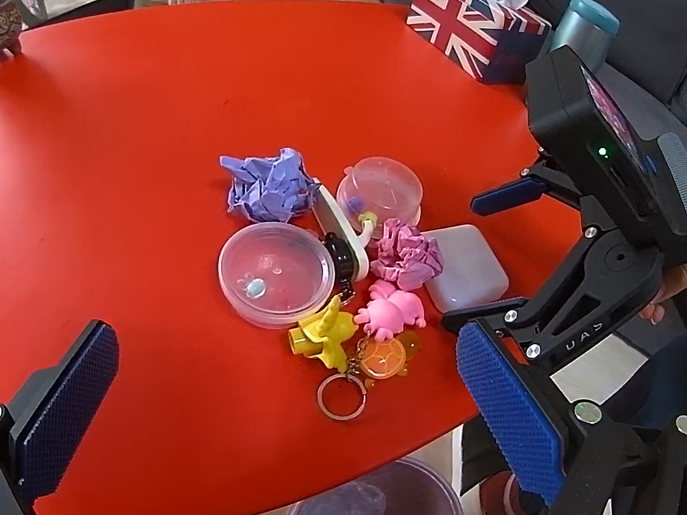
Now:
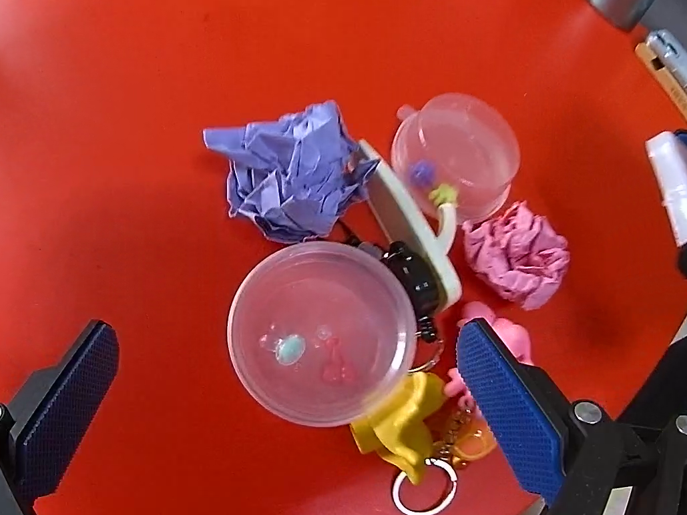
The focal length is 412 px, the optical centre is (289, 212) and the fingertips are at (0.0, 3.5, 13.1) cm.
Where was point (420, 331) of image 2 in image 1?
[341, 287]
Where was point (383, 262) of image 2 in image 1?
[318, 240]
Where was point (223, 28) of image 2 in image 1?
[237, 110]
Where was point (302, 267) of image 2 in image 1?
[266, 235]
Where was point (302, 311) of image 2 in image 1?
[263, 260]
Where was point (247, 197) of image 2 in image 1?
[240, 199]
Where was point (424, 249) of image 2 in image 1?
[345, 236]
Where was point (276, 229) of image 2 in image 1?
[256, 216]
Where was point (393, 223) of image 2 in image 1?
[329, 223]
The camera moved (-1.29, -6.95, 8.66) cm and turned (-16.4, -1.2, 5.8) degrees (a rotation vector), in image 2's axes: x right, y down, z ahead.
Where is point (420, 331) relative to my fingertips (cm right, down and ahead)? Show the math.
Match in image 1: (341, 287)
Lens distortion: small
With the camera's turn undone = (341, 287) rotated by (16.4, 1.2, -5.8) degrees = (351, 162)
Parallax in y = 162 - 331 = -169 px
Pixels from centre = 162 - 212 = -50 px
Depth = (focal length * move down - pixels from centre * move ahead) / parallax = (412 * (-6.95) - (-50) * 8.66) / (-169) = (-2863.4 - (-433)) / (-169) = -2430.4 / (-169) = 14.4 cm
Right of the camera ≈ 4.9 cm
Down from the camera ≈ 4.4 cm
Offset = (right, down, depth) - fingertips = (4.9, 4.4, 14.4) - (0.0, 3.5, 13.1) = (4.9, 0.9, 1.3) cm
Between the fingers? maybe
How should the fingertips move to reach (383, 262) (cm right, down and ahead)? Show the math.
Match in image 1: (318, 240)
Lens distortion: small
With the camera's turn undone = (318, 240) rotated by (16.4, 1.2, -5.8) degrees = (324, 117)
Parallax in y = 117 - 262 = -145 px
Pixels from centre = 117 - 212 = -95 px
Depth = (focal length * move down - pixels from centre * move ahead) / parallax = (412 * (-6.95) - (-95) * 8.66) / (-145) = (-2863.4 - (-822.7)) / (-145) = -2040.7 / (-145) = 14.1 cm
Right of the camera = (x - centre x) * depth / focal length = (383 - 289) * 14.1 / 412 = 3.2 cm
Down from the camera = (y - centre y) * depth / focal length = (262 - 212) * 14.1 / 412 = 1.7 cm
Offset = (right, down, depth) - fingertips = (3.2, 1.7, 14.1) - (0.0, 3.5, 13.1) = (3.2, -1.8, 1.0) cm
Between the fingers? maybe
